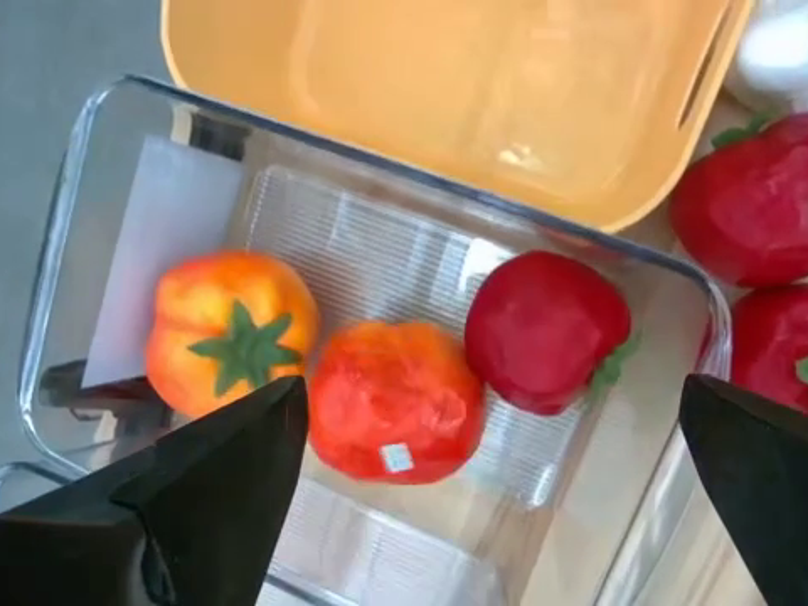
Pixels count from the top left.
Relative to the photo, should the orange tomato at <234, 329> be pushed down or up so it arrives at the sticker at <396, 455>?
Down
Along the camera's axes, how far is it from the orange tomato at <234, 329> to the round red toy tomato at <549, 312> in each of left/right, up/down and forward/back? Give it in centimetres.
Right by 12.8 cm, up by 0.7 cm, back by 2.5 cm
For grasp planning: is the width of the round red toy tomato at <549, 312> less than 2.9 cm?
Nope
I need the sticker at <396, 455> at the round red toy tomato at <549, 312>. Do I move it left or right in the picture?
Right
